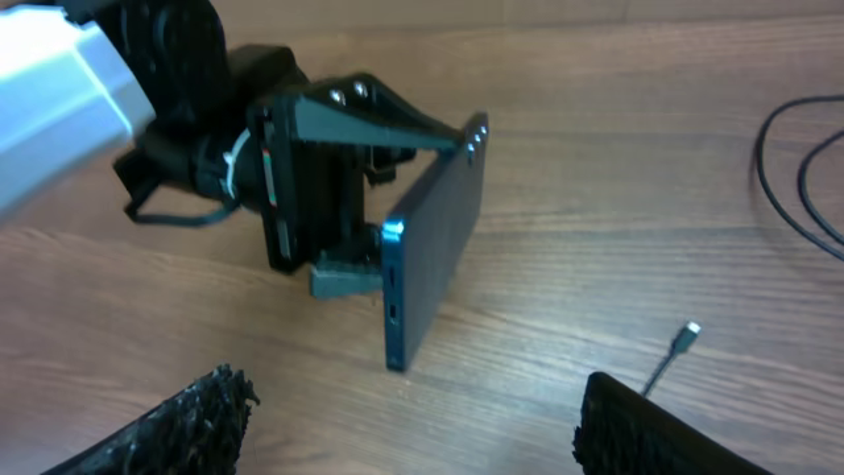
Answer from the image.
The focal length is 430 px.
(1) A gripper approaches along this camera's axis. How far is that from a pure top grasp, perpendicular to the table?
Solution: around 27°
